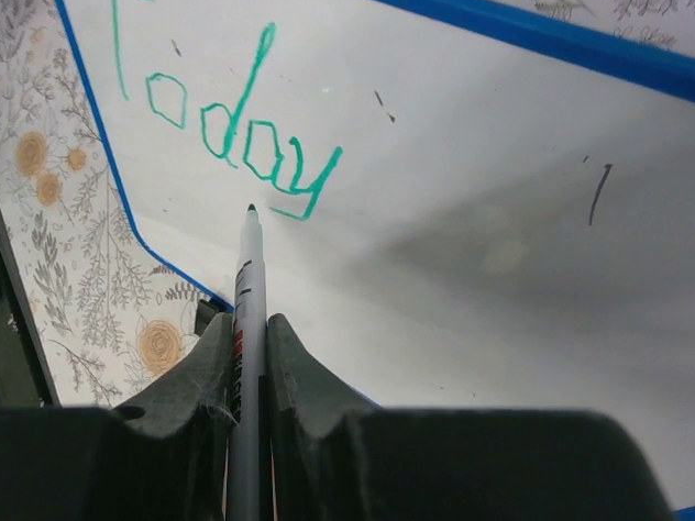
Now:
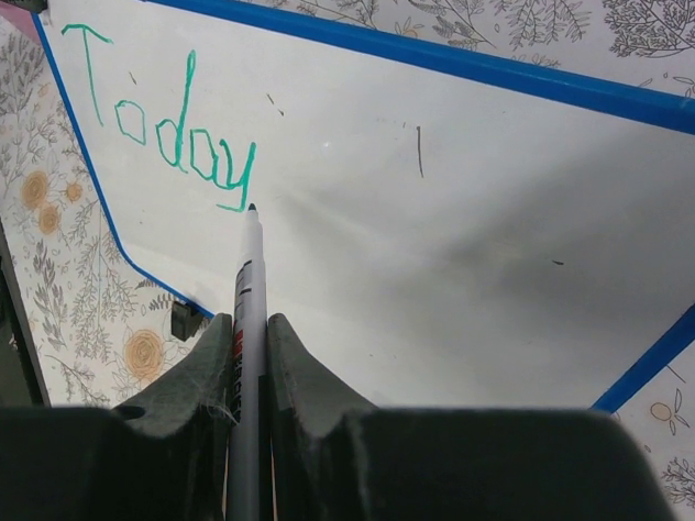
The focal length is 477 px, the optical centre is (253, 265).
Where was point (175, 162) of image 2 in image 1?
[222, 153]
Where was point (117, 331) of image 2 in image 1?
[129, 319]
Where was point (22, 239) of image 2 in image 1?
[18, 209]
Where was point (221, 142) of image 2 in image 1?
[292, 140]
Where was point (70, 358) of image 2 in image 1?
[77, 345]
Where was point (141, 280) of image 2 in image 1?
[156, 266]
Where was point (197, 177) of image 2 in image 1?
[249, 174]
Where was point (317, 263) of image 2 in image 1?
[392, 291]
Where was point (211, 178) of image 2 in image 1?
[269, 179]
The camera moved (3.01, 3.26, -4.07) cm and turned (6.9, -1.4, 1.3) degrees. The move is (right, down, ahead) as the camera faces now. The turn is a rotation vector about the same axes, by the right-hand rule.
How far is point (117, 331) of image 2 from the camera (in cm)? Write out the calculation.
Same point in image 1: (129, 319)
Lens distortion: small
Without the rotation = (129, 319) rotated by (-6.9, 1.4, -1.3) degrees = (141, 381)
Shift in y = 381 − 331 = 50 px
Pixels from centre = 381 − 265 = 116 px
Depth = (focal length × move down − pixels from centre × move ahead) ÷ shift = (477 × 3.26 − 116 × (-4.07)) ÷ 50 = (1555.02 − (-472.12)) ÷ 50 = 2027.14 ÷ 50 = 40.5 cm
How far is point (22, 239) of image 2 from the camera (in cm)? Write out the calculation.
Same point in image 1: (18, 209)
Lens distortion: small
Without the rotation = (18, 209) rotated by (-6.9, 1.4, -1.3) degrees = (33, 272)
Shift in y = 272 − 239 = 33 px
Pixels from centre = 272 − 265 = 7 px
Depth = (focal length × move down − pixels from centre × move ahead) ÷ shift = (477 × 3.26 − 7 × (-4.07)) ÷ 33 = (1555.02 − (-28.49)) ÷ 33 = 1583.51 ÷ 33 = 48.0 cm
